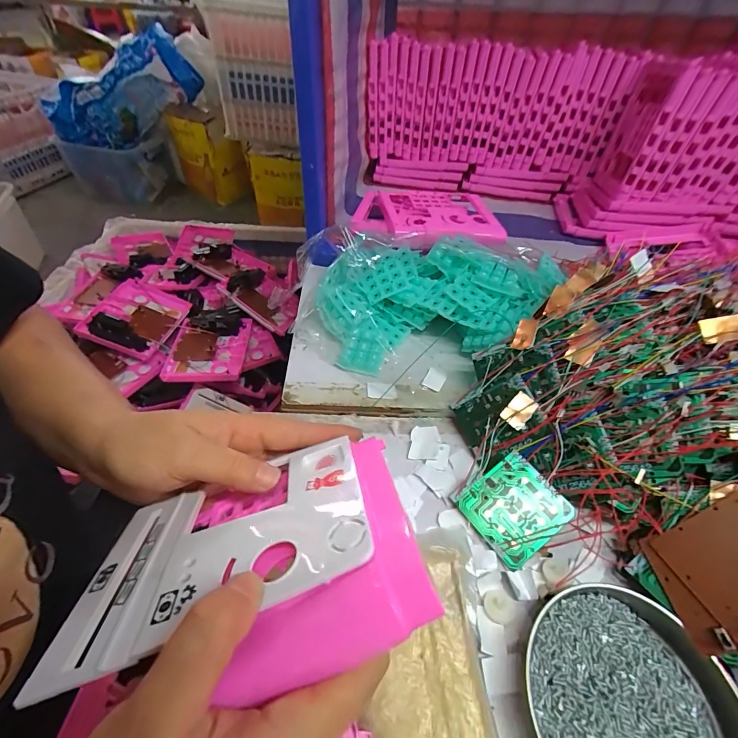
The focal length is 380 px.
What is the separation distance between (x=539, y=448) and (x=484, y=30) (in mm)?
706

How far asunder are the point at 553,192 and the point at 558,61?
0.192 m

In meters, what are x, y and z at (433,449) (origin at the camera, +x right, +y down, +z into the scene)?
(0.063, 0.079, 0.374)

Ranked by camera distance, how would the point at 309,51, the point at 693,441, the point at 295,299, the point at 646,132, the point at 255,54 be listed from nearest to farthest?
1. the point at 693,441
2. the point at 309,51
3. the point at 646,132
4. the point at 295,299
5. the point at 255,54

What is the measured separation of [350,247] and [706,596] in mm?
425

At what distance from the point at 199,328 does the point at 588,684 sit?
73.6cm

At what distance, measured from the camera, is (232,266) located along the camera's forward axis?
908mm

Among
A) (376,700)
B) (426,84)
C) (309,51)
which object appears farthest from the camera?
(426,84)

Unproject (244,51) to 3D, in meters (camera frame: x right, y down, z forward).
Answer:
(-0.422, -1.070, 1.289)

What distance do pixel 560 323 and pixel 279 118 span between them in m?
1.453

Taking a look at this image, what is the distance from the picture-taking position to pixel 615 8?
0.599 meters

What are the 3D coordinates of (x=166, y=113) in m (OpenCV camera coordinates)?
(-0.983, -1.242, 1.854)

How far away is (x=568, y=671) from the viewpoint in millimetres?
253

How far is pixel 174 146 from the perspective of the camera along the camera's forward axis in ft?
6.754

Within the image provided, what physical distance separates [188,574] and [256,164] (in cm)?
171.4

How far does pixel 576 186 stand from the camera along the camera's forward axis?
67.6 cm

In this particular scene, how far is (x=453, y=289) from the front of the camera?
1.398 feet

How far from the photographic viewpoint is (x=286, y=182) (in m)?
1.583

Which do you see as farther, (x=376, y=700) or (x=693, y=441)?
(x=693, y=441)

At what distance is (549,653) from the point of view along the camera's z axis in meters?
0.257

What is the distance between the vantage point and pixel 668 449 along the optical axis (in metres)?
0.297

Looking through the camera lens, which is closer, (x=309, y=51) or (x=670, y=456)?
(x=670, y=456)

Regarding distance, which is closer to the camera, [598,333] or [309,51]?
[598,333]
